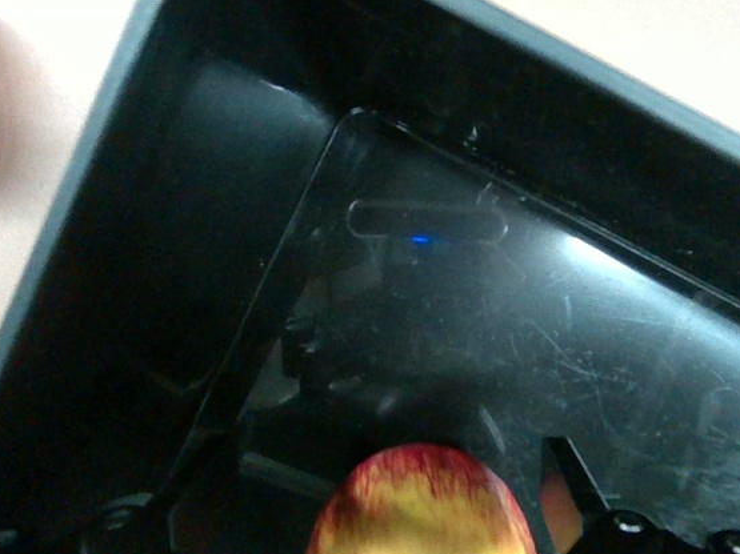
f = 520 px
the apple at x=422, y=514 separation from fingertips	3.9 cm
